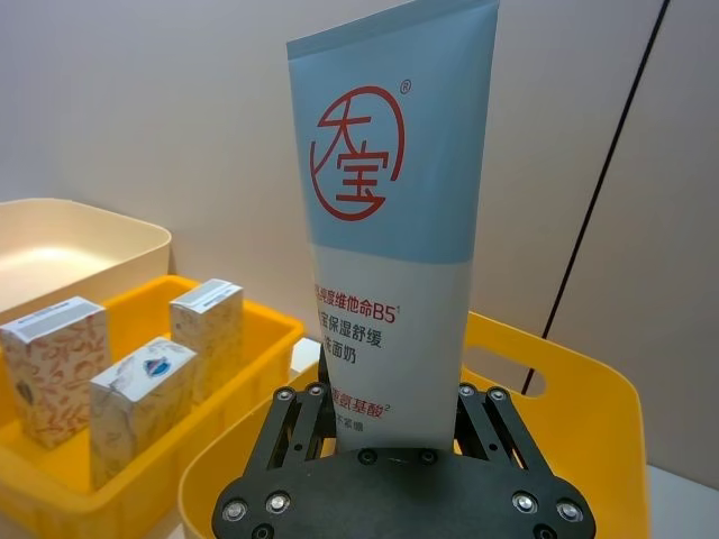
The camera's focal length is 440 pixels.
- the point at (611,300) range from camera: 15.7 in.
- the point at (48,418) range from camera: 12.8 in.
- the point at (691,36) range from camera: 12.6 in.
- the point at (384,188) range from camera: 4.5 in.
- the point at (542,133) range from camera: 14.9 in.
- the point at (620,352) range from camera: 16.1 in.
